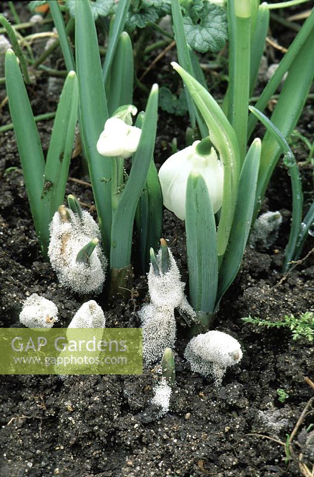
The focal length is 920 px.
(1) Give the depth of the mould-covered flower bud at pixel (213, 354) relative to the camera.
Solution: Maybe 378 millimetres.
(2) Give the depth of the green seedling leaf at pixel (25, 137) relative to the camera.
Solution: Maybe 408 millimetres.
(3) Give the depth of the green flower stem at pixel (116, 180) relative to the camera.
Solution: Maybe 376 millimetres.
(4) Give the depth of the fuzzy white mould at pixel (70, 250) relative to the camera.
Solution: Maybe 403 millimetres.
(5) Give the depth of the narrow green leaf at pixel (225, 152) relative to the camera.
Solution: Maybe 360 millimetres.
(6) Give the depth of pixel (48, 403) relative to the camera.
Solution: Maybe 380 millimetres.
